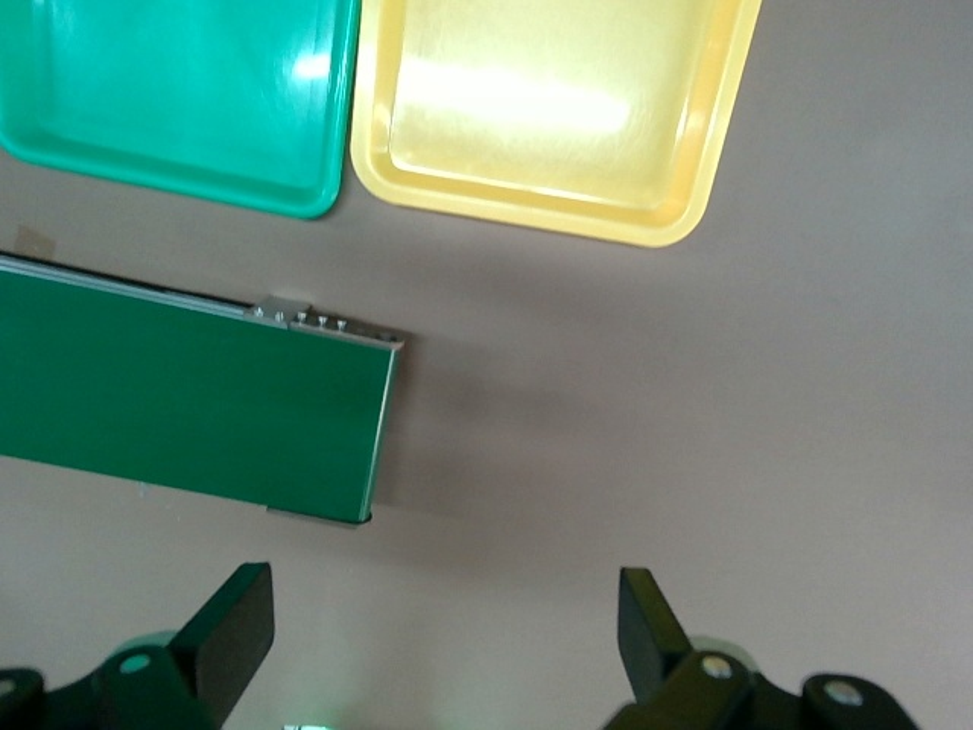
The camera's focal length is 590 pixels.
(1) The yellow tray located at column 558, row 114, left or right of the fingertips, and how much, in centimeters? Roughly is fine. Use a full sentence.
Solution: For the fingers to line up with the yellow tray located at column 558, row 114, the hand should shift 6 centimeters right.
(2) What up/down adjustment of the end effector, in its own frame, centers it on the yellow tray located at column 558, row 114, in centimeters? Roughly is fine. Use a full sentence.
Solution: The up/down offset of the yellow tray located at column 558, row 114 from the tool axis, in the gripper's frame, is 22 centimeters up.
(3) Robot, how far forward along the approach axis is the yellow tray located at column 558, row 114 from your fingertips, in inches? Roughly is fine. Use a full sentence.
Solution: Moving straight along its axis, the tool tip reaches the level of the yellow tray located at column 558, row 114 after 12 inches.
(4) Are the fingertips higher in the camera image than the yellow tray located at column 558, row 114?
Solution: No.
